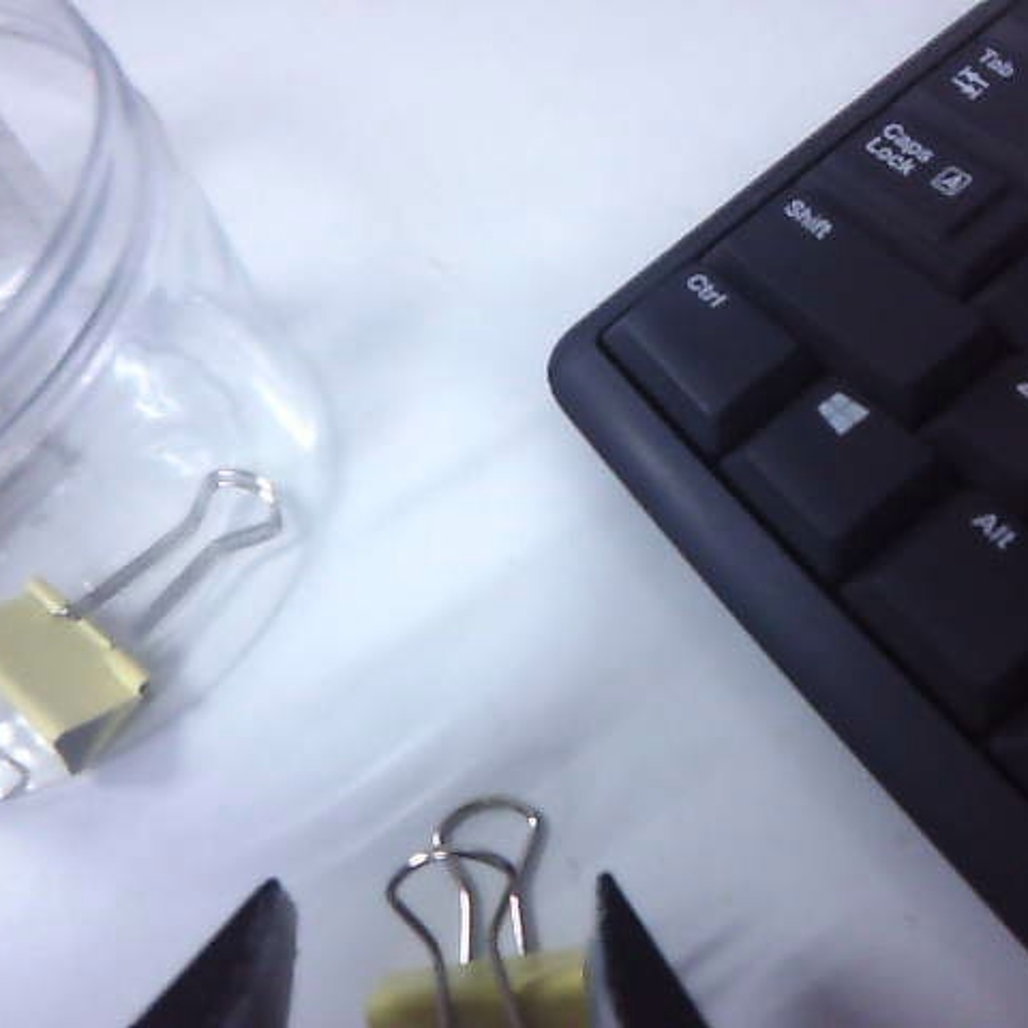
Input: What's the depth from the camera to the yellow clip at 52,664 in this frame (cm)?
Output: 14.5
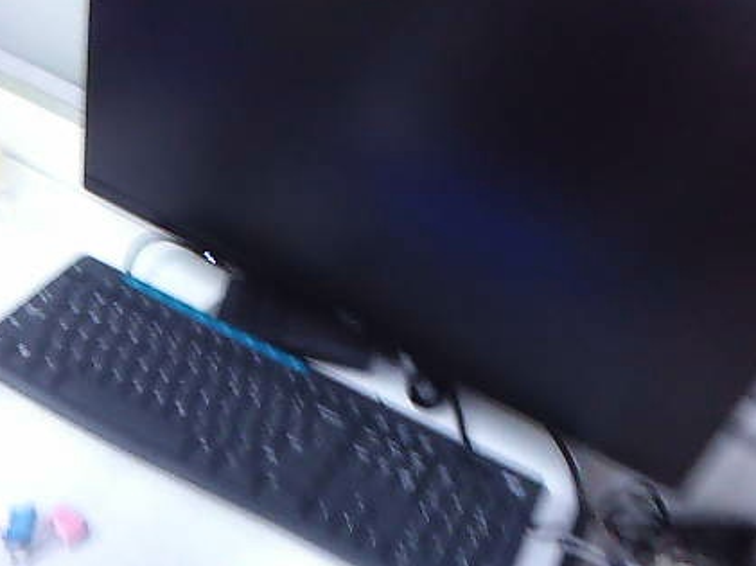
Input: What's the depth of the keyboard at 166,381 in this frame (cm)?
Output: 63.3
